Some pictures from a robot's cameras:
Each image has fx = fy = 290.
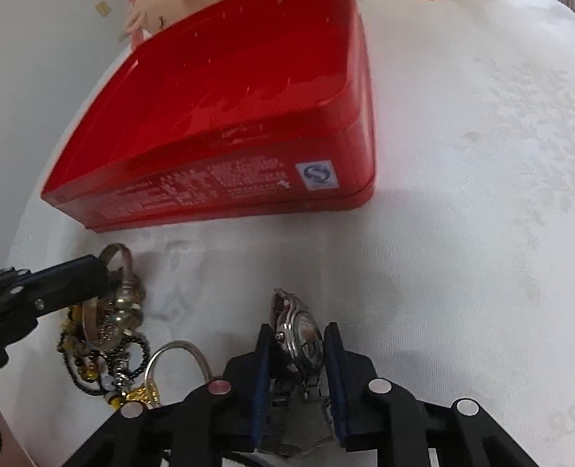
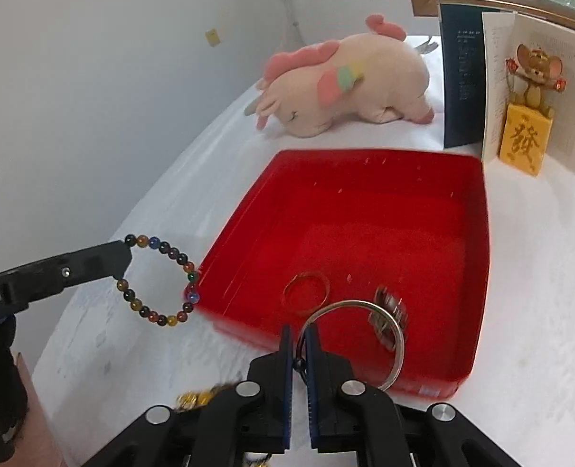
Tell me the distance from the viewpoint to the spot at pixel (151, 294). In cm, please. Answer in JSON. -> {"estimate_cm": 37.8}
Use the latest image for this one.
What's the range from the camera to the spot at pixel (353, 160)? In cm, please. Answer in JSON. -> {"estimate_cm": 33.2}
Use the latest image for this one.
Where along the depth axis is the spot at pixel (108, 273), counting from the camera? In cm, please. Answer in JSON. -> {"estimate_cm": 14.3}
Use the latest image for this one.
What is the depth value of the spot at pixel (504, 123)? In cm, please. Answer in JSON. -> {"estimate_cm": 29.6}
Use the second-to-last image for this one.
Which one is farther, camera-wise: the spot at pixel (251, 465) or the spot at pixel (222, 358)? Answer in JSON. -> {"estimate": "spot at pixel (222, 358)"}
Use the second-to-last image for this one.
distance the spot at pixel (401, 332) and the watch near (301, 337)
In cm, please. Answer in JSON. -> {"estimate_cm": 4.3}
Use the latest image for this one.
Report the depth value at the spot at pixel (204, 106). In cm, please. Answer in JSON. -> {"estimate_cm": 137.1}
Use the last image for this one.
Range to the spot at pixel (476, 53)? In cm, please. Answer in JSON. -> {"estimate_cm": 25.6}
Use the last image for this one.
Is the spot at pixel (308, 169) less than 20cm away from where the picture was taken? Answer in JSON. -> {"estimate": false}
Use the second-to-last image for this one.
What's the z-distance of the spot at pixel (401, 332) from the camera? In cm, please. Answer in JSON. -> {"estimate_cm": 11.0}
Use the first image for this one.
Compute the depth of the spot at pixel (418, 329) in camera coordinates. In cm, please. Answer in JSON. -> {"estimate_cm": 10.8}
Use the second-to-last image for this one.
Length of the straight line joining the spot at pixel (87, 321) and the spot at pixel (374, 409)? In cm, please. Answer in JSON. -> {"estimate_cm": 17.9}
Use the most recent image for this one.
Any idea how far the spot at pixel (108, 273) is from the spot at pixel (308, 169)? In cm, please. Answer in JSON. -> {"estimate_cm": 28.5}
